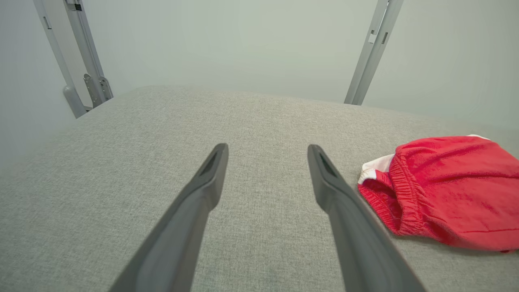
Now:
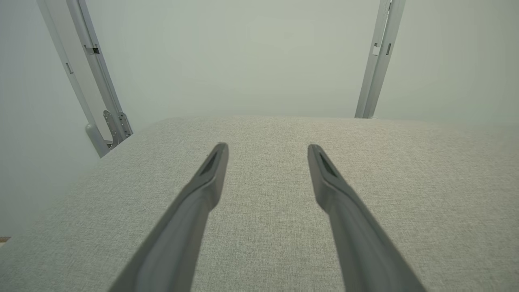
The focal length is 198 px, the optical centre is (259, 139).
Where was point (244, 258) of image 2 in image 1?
[216, 224]
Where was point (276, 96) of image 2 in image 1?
[268, 75]
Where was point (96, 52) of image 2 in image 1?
[78, 8]
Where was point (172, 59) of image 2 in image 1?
[161, 24]
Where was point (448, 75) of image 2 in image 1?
[438, 71]
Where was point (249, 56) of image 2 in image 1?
[243, 29]
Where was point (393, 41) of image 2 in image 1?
[390, 30]
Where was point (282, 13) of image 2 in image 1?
out of view
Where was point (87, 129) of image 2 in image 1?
[65, 92]
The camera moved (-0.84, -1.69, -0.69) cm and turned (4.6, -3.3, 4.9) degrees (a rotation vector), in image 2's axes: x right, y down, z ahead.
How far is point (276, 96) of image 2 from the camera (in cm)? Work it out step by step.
Match in image 1: (268, 75)
Lens distortion: small
Without the rotation = (268, 75) rotated by (-4.6, 3.3, -4.9) degrees = (274, 91)
Disparity in y = 91 - 96 = -5 px, too small to triangulate
Depth ≈ 75.1 cm
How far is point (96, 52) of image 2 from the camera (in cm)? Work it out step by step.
Match in image 1: (78, 8)
Lens distortion: too large to triangulate
Depth ≈ 72.7 cm
